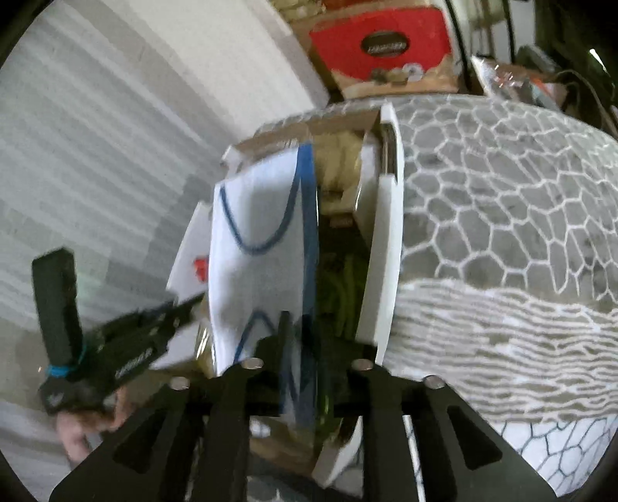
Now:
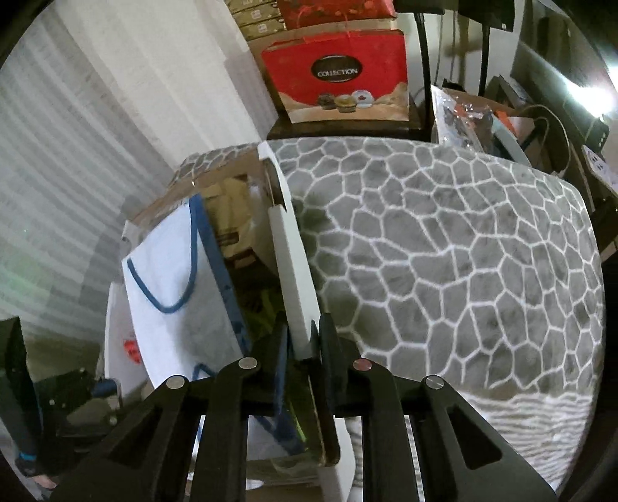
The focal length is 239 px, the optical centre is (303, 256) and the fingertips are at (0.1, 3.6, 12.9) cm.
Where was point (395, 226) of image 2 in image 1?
[498, 163]
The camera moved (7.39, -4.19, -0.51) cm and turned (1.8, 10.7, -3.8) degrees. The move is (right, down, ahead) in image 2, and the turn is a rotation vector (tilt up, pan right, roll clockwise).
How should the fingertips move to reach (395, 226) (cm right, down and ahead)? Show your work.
Match in image 1: (498, 163)
Lens distortion: too large to triangulate
Depth by eye ~ 18.7 cm
Right of the camera ~ 7.6 cm
Down from the camera ~ -2.5 cm
From the fingertips = (right, down, depth) - fingertips = (7.6, -2.5, 18.7) - (0.1, 3.6, 12.9) = (7.5, -6.1, 5.8) cm
Between the fingers? no
